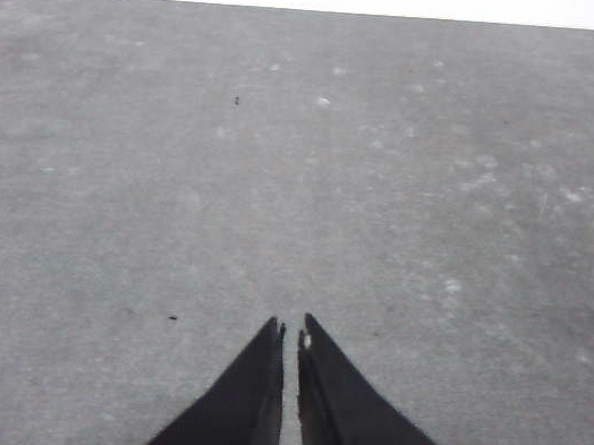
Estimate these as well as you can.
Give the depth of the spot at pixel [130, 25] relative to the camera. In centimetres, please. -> 58.9 centimetres.
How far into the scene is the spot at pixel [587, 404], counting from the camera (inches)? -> 9.4 inches.
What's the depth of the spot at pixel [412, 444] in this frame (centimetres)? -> 7.5 centimetres.
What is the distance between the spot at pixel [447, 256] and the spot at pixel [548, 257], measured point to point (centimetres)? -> 6.3 centimetres.
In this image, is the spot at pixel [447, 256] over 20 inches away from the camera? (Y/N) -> N.
